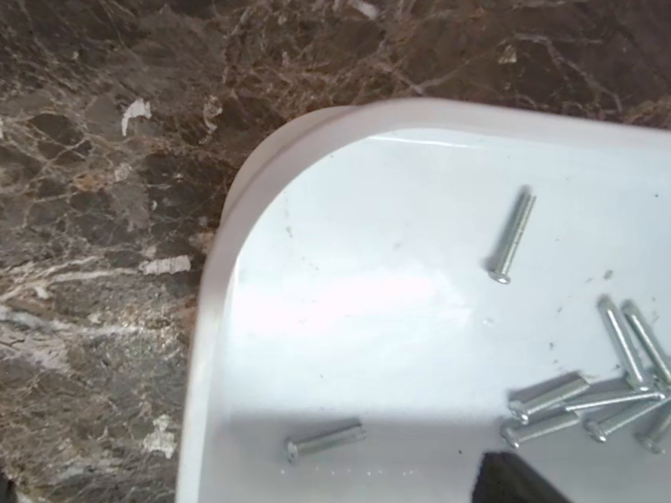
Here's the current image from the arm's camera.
Prompt: Depth to the spot at pixel <465, 180>, please.
Response: 193 mm, roughly.

Prompt: Distance, the spot at pixel <370, 303> to the spot at pixel <528, 187>?
Response: ~71 mm

Prompt: What's the camera's distance to the spot at pixel <370, 303>?
Response: Roughly 200 mm from the viewpoint.

Prompt: How far into the scene is the spot at pixel <201, 80>, counting from the camera?
Response: Depth: 154 mm.

Prompt: please estimate depth for the spot at pixel <559, 110>
Response: Depth: 197 mm.

